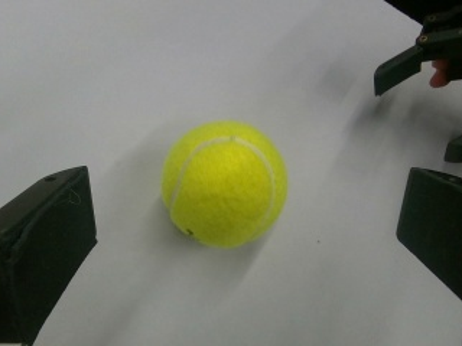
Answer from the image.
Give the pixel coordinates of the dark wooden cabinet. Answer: not found
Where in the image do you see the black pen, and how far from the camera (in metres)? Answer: no black pen in this image
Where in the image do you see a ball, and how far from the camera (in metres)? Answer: column 225, row 185, 0.135 m
